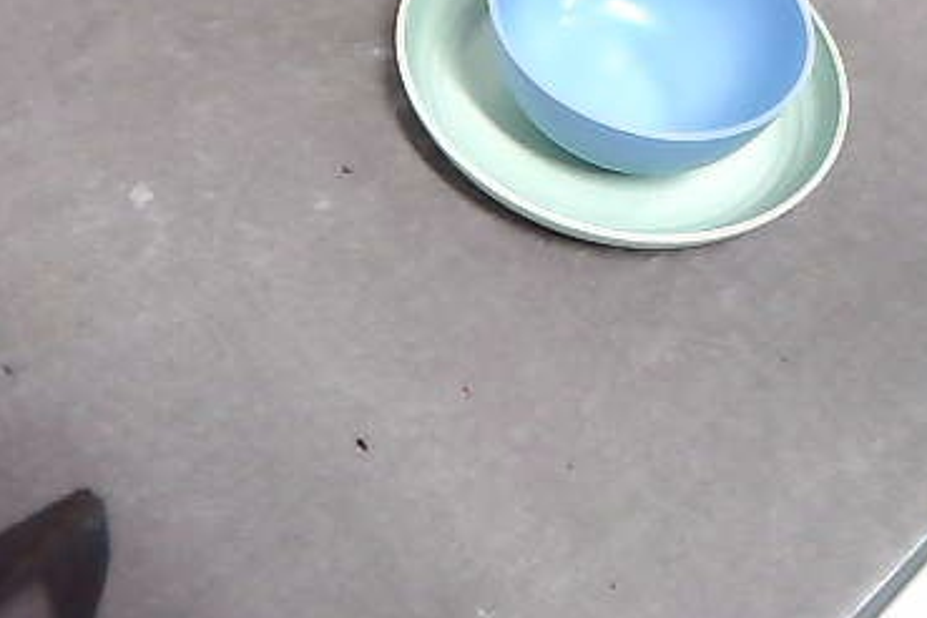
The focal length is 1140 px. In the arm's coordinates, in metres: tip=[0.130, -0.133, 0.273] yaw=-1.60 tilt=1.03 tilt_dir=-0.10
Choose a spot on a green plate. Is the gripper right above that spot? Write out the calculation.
Green plate: at (719, 202)
Going straight down, the gripper lands: below the picture
Gap right in the picture ≈ 0.108 m
Gap up in the picture ≈ 0.260 m
Picture right, in the arm's axes = (cos(yaw), sin(yaw)) = (cos(-1.60), sin(-1.60)) = (-0.029, -1.000)
Picture up, in the arm's axes = (-sin(yaw), cos(yaw)) = (1.000, -0.029)
Move = gap right · picture right + gap up · picture up = 0.108 · (-0.029, -1.000) + 0.260 · (1.000, -0.029) = (0.257, -0.116) m
Goal = tip + move = (0.130, -0.133) + (0.257, -0.116) = (0.387, -0.249) m
Distance to move = √(0.257² + (-0.116)²) = 0.282 m
Lined up (within 0.02 m)? 0.282 ≥ 0.02, so no
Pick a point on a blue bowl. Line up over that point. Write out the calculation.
Blue bowl: at (651, 26)
Going straight down, the gripper lands: below the picture
Gap right in the picture ≈ 0.082 m
Gap up in the picture ≈ 0.352 m
Picture right, in the arm's axes = (cos(yaw), sin(yaw)) = (cos(-1.60), sin(-1.60)) = (-0.029, -1.000)
Picture up, in the arm's axes = (-sin(yaw), cos(yaw)) = (1.000, -0.029)
Move = gap right · picture right + gap up · picture up = 0.082 · (-0.029, -1.000) + 0.352 · (1.000, -0.029) = (0.350, -0.092) m
Goal = tip + move = (0.130, -0.133) + (0.350, -0.092) = (0.480, -0.225) m
Distance to move = √(0.350² + (-0.092)²) = 0.362 m
Lined up before moving (within 0.02 m)? 0.362 ≥ 0.02, so no
